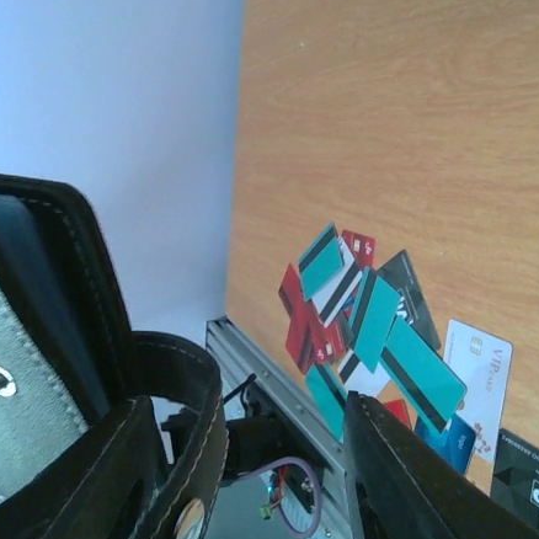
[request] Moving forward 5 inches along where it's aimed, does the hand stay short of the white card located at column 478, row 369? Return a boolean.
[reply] True
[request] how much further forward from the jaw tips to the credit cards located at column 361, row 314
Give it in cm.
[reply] 31 centimeters
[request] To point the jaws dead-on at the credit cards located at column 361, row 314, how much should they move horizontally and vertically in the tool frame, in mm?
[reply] Right: 104 millimeters, down: 181 millimeters
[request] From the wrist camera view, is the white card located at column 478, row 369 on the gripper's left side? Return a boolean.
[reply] False
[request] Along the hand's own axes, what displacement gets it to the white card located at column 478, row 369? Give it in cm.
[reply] Right: 16 centimeters, down: 15 centimeters, forward: 19 centimeters
